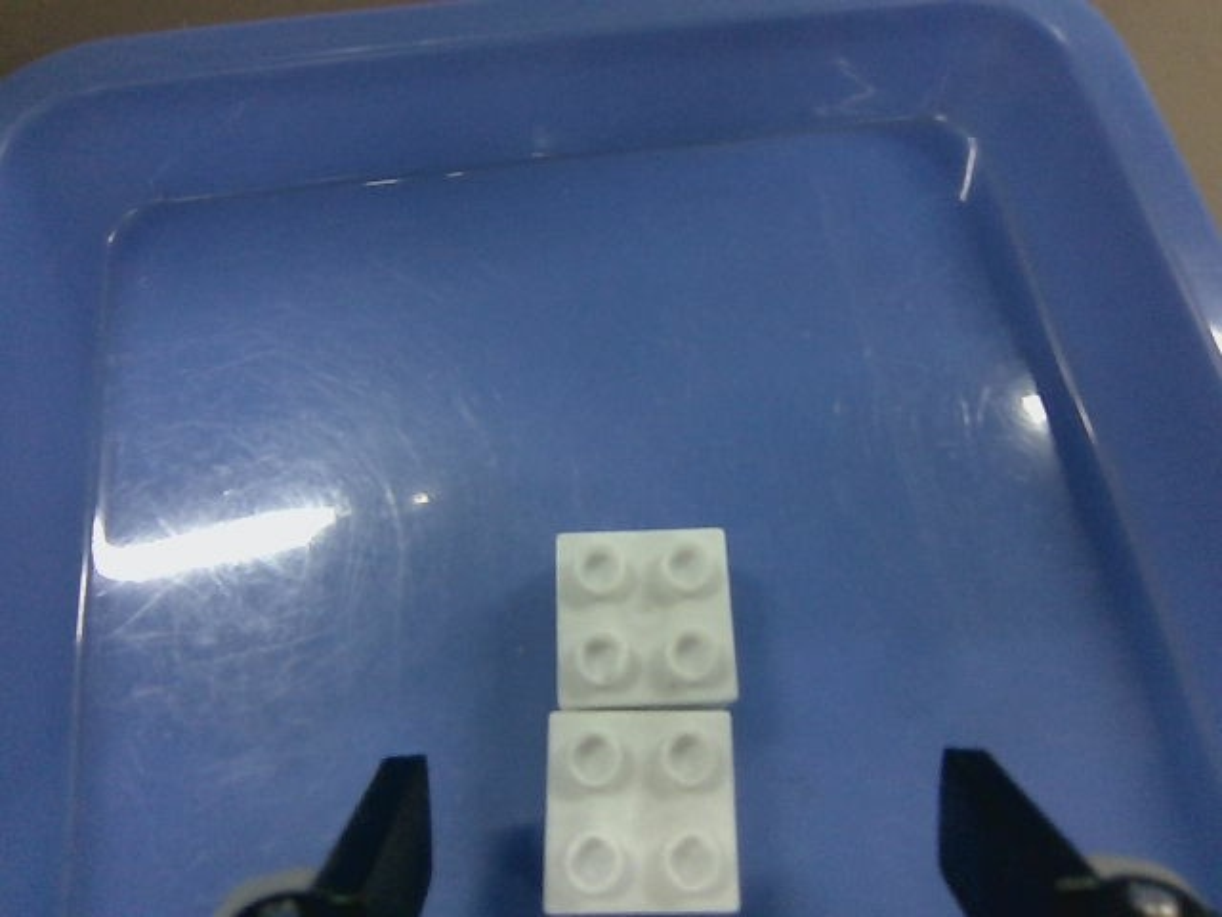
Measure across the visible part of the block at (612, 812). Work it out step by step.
Real size ~ 3.2 cm
Edge pixels: (547, 812), (734, 812)
Size in pixels = 734 - 547 = 187 px
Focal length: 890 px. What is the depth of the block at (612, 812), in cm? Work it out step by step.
Distance = focal length * real size / size in pixels = 890 * 3.2 / 187 = 15.2 cm
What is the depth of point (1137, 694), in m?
0.177
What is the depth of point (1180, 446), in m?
0.179
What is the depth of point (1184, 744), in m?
0.173
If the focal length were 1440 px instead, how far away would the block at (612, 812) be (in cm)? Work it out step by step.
Distance = focal length * real size / size in pixels = 1440 * 3.2 / 187 = 24.6 cm
